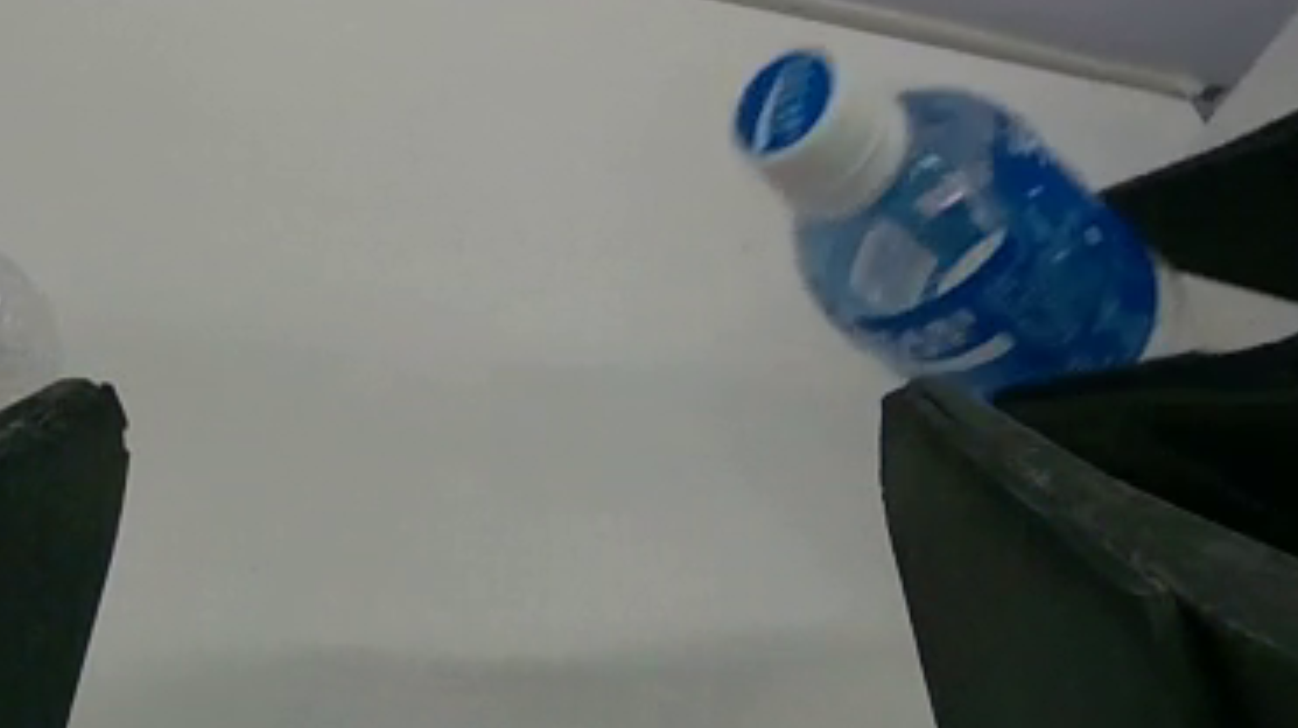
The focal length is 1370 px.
Which is the smaller physical object here, the blue-labelled bottle or the white cap located at (830, 141)?
Answer: white cap
Relative to the photo, should the blue-labelled bottle be pushed down or up so it arrives at the white cap located at (830, 141)?
Answer: up
The camera is staying still. Which way should the blue-labelled bottle move so it's centred from side to side in the photo?
Answer: left
